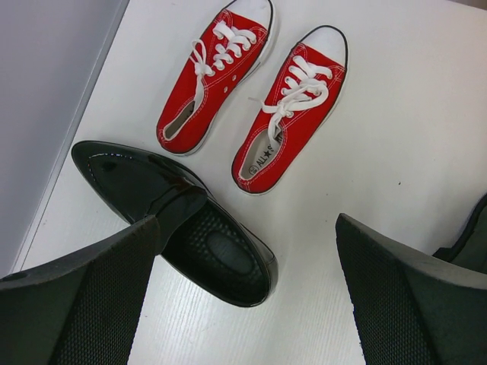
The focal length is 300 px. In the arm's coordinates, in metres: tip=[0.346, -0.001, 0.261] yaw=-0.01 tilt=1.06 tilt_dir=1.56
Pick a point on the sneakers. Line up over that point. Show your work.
Sneakers: pixel (175, 131)
Going straight down, the gripper lands at: (246, 230)
Offset right in the picture: about -0.088 m
Offset up in the picture: about 0.123 m
Picture right, in the arm's axes = (cos(yaw), sin(yaw)) = (cos(-0.01), sin(-0.01)) = (1.000, -0.010)
Picture up, in the arm's axes = (-sin(yaw), cos(yaw)) = (0.010, 1.000)
Move = offset right * picture right + offset up * picture up = -0.088 * (1.000, -0.010) + 0.123 * (0.010, 1.000) = (-0.087, 0.124) m
Goal = tip + move = (0.346, -0.001) + (-0.087, 0.124) = (0.259, 0.123) m
Distance to move = sqrt((-0.087)^2 + 0.124^2) = 0.151 m
Already lined up (within 0.02 m)? 0.151 >= 0.02, so no
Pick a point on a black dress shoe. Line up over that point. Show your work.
Black dress shoe: pixel (179, 220)
Going straight down, the gripper lands at: (246, 230)
Offset right in the picture: about -0.068 m
Offset up in the picture: about 0.009 m
Picture right, in the arm's axes = (cos(yaw), sin(yaw)) = (cos(-0.01), sin(-0.01)) = (1.000, -0.010)
Picture up, in the arm's axes = (-sin(yaw), cos(yaw)) = (0.010, 1.000)
Move = offset right * picture right + offset up * picture up = -0.068 * (1.000, -0.010) + 0.009 * (0.010, 1.000) = (-0.068, 0.010) m
Goal = tip + move = (0.346, -0.001) + (-0.068, 0.010) = (0.278, 0.009) m
Distance to move = sqrt((-0.068)^2 + 0.010^2) = 0.069 m
Already lined up (within 0.02 m)? 0.069 >= 0.02, so no
